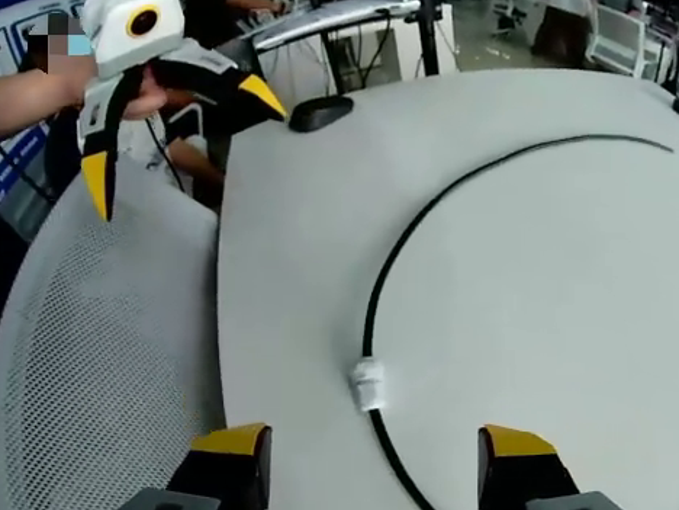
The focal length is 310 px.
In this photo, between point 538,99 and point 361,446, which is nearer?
point 361,446

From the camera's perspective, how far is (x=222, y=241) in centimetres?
30.7

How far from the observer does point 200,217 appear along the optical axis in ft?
1.070

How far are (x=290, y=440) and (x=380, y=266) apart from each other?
0.145 metres

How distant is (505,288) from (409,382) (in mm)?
99

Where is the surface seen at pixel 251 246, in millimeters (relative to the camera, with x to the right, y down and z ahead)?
(-85, -9, 291)

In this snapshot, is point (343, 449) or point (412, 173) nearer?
point (343, 449)

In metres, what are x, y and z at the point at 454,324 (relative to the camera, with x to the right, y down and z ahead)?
(0.078, 0.046, 0.193)

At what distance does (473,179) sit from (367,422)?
24.0cm

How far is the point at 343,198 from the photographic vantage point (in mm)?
301

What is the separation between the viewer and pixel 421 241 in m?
0.244

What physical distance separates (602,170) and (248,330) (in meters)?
0.411

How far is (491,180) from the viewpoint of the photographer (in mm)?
273

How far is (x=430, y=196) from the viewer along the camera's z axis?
0.276 meters

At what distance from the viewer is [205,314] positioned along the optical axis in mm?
268

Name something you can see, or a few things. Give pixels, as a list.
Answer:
- office (569,7)

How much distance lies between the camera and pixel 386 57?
5.932ft

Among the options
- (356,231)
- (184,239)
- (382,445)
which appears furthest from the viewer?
(184,239)
